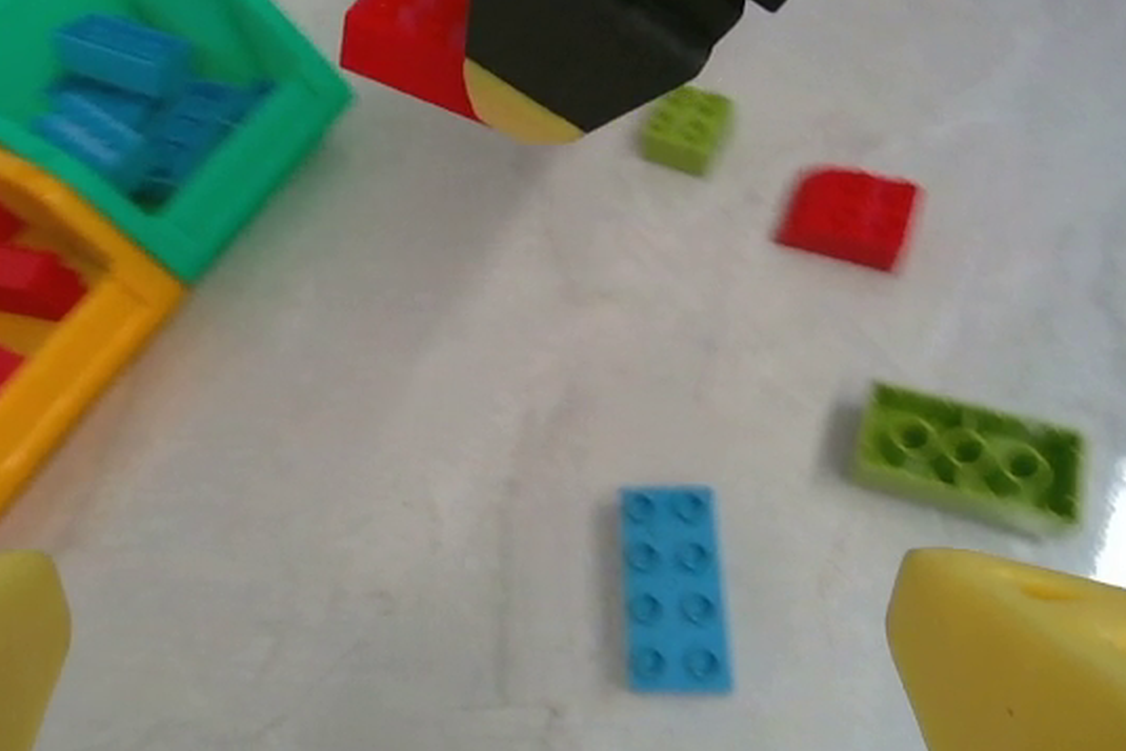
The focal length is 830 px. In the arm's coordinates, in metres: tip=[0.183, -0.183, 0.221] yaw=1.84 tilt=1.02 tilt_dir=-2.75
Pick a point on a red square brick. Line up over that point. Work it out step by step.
Red square brick: at (849, 217)
Going straight down, the gripper lands at: (600, 723)
Error right in the picture ≈ 0.112 m
Error up in the picture ≈ 0.169 m
Picture right, in the arm's axes = (cos(yaw), sin(yaw)) = (cos(1.84), sin(1.84)) = (-0.266, 0.964)
Picture up, in the arm's axes = (-sin(yaw), cos(yaw)) = (-0.964, -0.266)
Move = error right * picture right + error up * picture up = 0.112 * (-0.266, 0.964) + 0.169 * (-0.964, -0.266) = (-0.193, 0.063) m
New position = tip + move = (0.183, -0.183) + (-0.193, 0.063) = (-0.010, -0.120) m
Distance to move = sqrt((-0.193)^2 + 0.063^2) = 0.203 m
Lined up already (within 0.02 m)? 0.203 >= 0.02, so no
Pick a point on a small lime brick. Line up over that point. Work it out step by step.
Small lime brick: at (687, 129)
Going straight down, the gripper lands at: (600, 723)
Error right in the picture ≈ 0.058 m
Error up in the picture ≈ 0.222 m
Picture right, in the arm's axes = (cos(yaw), sin(yaw)) = (cos(1.84), sin(1.84)) = (-0.266, 0.964)
Picture up, in the arm's axes = (-sin(yaw), cos(yaw)) = (-0.964, -0.266)
Move = error right * picture right + error up * picture up = 0.058 * (-0.266, 0.964) + 0.222 * (-0.964, -0.266) = (-0.229, -0.003) m
New position = tip + move = (0.183, -0.183) + (-0.229, -0.003) = (-0.046, -0.186) m
Distance to move = sqrt((-0.229)^2 + (-0.003)^2) = 0.229 m
Lined up already (within 0.02 m)? 0.229 >= 0.02, so no
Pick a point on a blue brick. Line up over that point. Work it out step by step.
Blue brick: at (674, 587)
Going straight down, the gripper lands at: (600, 723)
Error right in the picture ≈ 0.028 m
Error up in the picture ≈ 0.037 m
Picture right, in the arm's axes = (cos(yaw), sin(yaw)) = (cos(1.84), sin(1.84)) = (-0.266, 0.964)
Picture up, in the arm's axes = (-sin(yaw), cos(yaw)) = (-0.964, -0.266)
Move = error right * picture right + error up * picture up = 0.028 * (-0.266, 0.964) + 0.037 * (-0.964, -0.266) = (-0.043, 0.017) m
New position = tip + move = (0.183, -0.183) + (-0.043, 0.017) = (0.140, -0.166) m
Distance to move = sqrt((-0.043)^2 + 0.017^2) = 0.046 m
Lined up already (within 0.02 m)? 0.046 >= 0.02, so no
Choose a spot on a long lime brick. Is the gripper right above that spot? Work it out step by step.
Long lime brick: at (969, 453)
Going straight down, the gripper lands at: (600, 723)
Error right in the picture ≈ 0.128 m
Error up in the picture ≈ 0.075 m
Picture right, in the arm's axes = (cos(yaw), sin(yaw)) = (cos(1.84), sin(1.84)) = (-0.266, 0.964)
Picture up, in the arm's axes = (-sin(yaw), cos(yaw)) = (-0.964, -0.266)
Move = error right * picture right + error up * picture up = 0.128 * (-0.266, 0.964) + 0.075 * (-0.964, -0.266) = (-0.106, 0.103) m
New position = tip + move = (0.183, -0.183) + (-0.106, 0.103) = (0.077, -0.080) m
Distance to move = sqrt((-0.106)^2 + 0.103^2) = 0.148 m
Lined up (within 0.02 m)? 0.148 >= 0.02, so no
